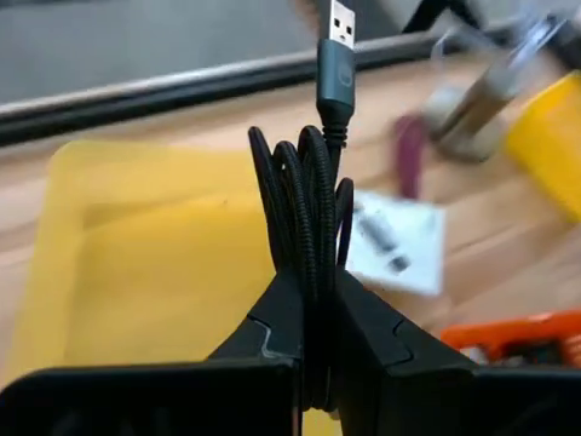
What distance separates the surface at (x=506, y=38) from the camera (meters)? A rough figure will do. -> 0.55 meters
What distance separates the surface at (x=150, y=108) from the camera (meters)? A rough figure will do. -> 0.38 meters
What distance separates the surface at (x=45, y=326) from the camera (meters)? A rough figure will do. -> 0.28 meters
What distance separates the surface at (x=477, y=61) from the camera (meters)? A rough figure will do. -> 0.53 meters
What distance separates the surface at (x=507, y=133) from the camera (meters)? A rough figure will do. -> 0.46 meters
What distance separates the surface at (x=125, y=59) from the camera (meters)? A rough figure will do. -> 1.50 meters
